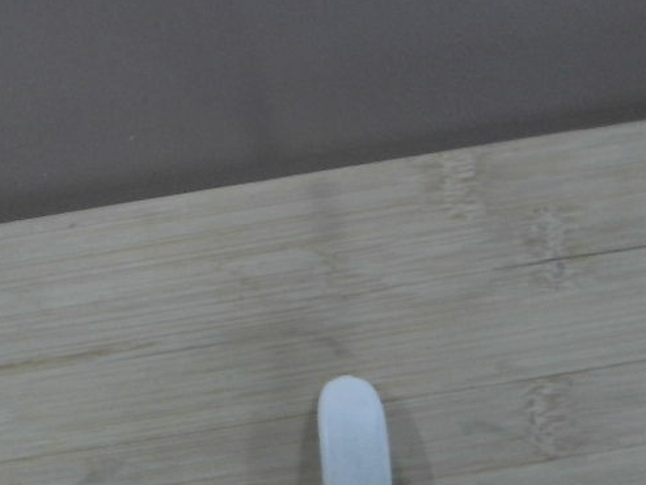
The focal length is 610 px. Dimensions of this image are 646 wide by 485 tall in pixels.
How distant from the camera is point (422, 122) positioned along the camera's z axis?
0.590 feet

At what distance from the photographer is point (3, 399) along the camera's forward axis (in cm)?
16.1

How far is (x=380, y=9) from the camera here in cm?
17.8

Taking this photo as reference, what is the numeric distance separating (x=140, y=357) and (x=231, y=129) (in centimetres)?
6.9

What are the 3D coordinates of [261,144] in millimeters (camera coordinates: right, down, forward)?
(-18, -29, 178)

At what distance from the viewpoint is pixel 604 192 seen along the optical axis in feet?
0.55

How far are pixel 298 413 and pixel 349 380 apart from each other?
0.73 inches

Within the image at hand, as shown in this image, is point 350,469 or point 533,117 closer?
point 350,469

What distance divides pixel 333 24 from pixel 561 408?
12.5 cm

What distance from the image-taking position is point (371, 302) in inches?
6.54

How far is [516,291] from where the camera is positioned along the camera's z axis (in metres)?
0.17

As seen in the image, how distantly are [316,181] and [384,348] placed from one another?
48 millimetres

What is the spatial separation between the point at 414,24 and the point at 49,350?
138 mm

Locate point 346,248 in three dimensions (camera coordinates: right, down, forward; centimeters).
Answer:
(0.6, 0.2, 16.5)

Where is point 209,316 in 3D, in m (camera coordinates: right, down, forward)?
(-0.031, 0.020, 0.164)

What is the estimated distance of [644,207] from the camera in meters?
0.17

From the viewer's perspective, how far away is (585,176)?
168 millimetres

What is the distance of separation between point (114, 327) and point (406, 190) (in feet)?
0.28

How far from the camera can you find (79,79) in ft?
0.57
